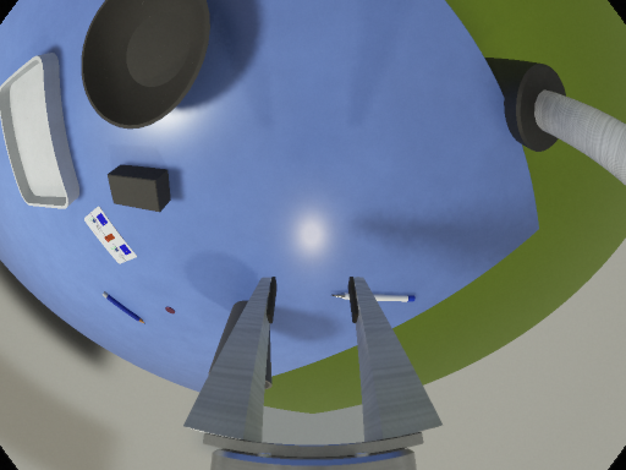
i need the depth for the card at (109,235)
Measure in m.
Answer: about 0.23 m
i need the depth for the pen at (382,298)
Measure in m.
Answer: about 0.29 m
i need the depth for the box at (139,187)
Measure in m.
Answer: about 0.16 m
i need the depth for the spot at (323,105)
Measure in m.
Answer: about 0.16 m
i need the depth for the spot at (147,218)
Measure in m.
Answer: about 0.21 m
